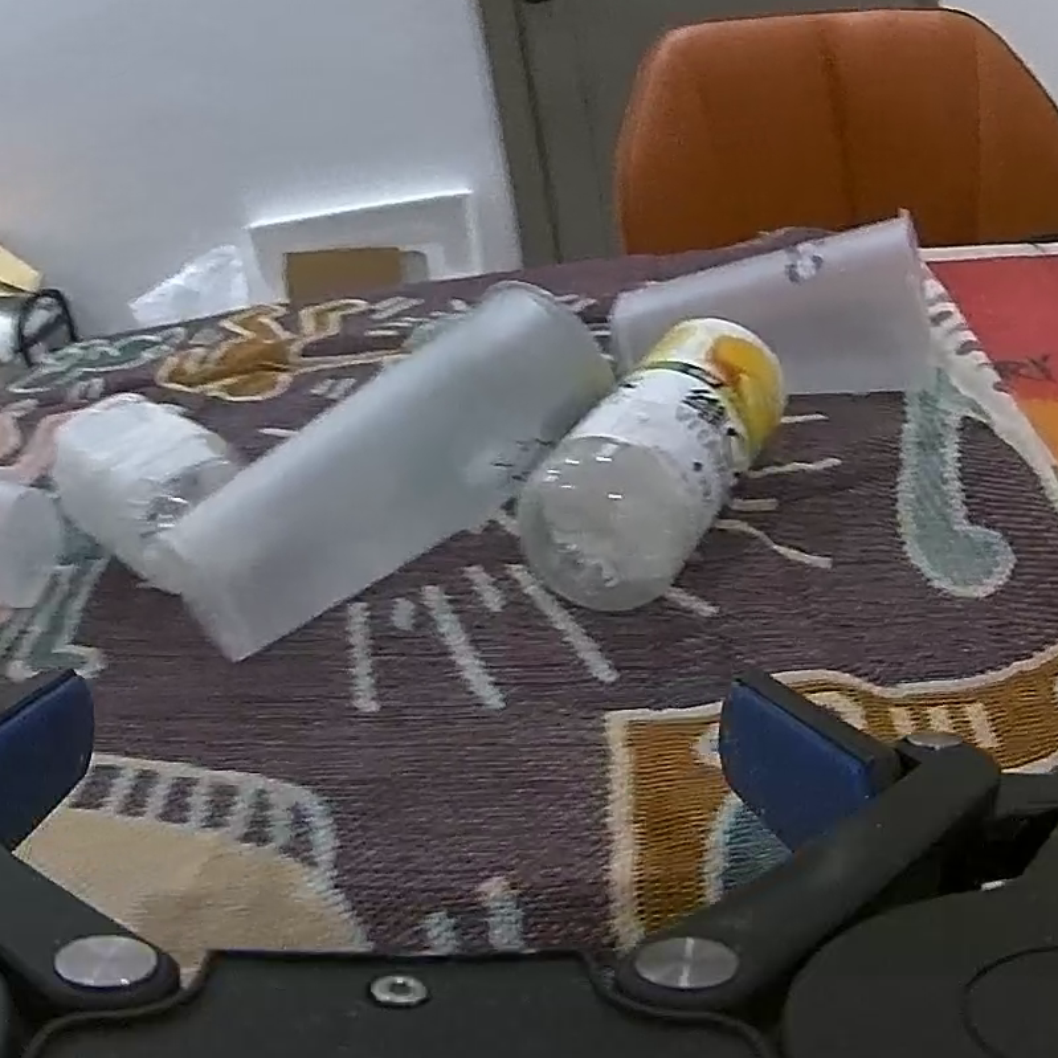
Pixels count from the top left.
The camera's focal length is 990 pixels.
(1) Width across the plastic bottle at [617, 507], please.
Solution: Around 2.3 inches
